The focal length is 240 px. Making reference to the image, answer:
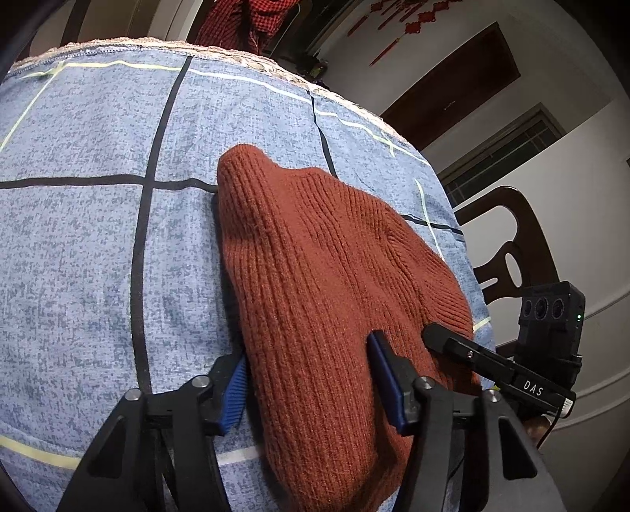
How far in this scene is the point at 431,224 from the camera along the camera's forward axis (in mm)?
307

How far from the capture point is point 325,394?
3.12 inches

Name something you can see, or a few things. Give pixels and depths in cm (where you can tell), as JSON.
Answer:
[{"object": "blue checked cloth", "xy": [99, 235]}, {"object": "rust-brown ribbed knit", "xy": [315, 283], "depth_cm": 9.7}]

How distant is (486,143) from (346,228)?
2852 mm

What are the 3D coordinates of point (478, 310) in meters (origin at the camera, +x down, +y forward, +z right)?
(0.061, 0.303, 0.255)

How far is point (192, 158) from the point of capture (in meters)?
0.140

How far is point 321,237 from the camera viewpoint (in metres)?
0.134

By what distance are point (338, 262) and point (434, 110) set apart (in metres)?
2.823

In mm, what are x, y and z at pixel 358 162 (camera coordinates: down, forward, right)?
(-126, 260, 56)

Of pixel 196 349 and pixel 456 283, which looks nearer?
pixel 196 349

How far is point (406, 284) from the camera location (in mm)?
159

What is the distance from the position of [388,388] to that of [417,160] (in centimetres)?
42.2

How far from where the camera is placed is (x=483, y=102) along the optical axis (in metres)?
1.662

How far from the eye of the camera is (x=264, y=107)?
0.198 meters

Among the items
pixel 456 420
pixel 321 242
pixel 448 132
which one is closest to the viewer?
pixel 456 420

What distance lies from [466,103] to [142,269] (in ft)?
10.123

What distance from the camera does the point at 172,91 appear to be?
142mm

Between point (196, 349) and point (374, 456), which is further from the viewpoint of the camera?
point (196, 349)
